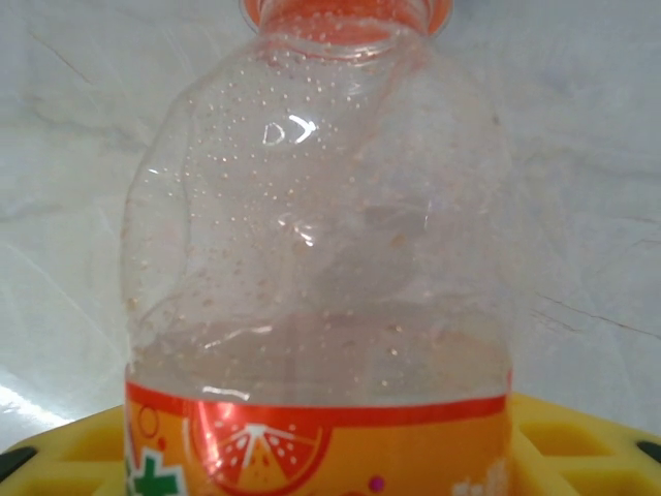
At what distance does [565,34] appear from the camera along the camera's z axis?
0.13 m

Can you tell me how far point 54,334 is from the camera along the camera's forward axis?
0.13 metres

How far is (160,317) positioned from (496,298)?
0.11 meters

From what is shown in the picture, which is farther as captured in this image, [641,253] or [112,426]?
[641,253]

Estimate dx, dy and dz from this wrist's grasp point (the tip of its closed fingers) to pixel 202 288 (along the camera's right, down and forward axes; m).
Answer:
(-0.040, -0.023, 0.033)

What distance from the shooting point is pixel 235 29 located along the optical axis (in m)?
0.13

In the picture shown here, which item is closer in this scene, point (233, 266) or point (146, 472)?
point (146, 472)

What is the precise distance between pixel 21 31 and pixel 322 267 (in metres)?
0.12

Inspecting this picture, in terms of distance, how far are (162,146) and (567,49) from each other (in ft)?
0.45

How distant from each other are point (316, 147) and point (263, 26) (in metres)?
0.04

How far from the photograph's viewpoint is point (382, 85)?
0.434ft

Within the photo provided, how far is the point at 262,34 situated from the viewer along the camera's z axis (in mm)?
133

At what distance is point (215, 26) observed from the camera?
0.430 feet

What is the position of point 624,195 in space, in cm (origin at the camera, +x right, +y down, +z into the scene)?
(10.0, -1.8, 13.5)

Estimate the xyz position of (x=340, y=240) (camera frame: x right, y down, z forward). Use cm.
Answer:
(0.5, -0.3, 12.7)

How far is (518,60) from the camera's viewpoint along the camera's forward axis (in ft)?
0.44

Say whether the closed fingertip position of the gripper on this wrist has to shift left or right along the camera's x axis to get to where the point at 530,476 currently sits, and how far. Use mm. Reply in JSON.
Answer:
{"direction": "right", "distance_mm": 27}

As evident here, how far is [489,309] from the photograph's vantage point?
0.13 m

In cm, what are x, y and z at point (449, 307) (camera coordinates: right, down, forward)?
(3.9, 1.8, 12.9)

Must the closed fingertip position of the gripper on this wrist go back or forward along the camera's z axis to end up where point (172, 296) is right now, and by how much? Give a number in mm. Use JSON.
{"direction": "forward", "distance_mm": 35}

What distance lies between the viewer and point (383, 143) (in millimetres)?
131

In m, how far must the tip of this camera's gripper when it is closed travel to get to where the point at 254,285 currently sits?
0.05

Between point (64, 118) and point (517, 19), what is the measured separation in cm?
15.2

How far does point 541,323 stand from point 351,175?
8.0cm

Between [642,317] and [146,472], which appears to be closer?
[146,472]
